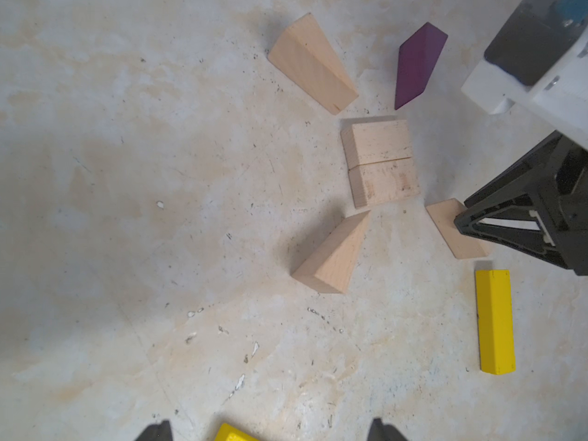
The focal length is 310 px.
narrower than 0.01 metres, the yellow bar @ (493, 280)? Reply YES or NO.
NO
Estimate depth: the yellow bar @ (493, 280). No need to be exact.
Roughly 11 inches
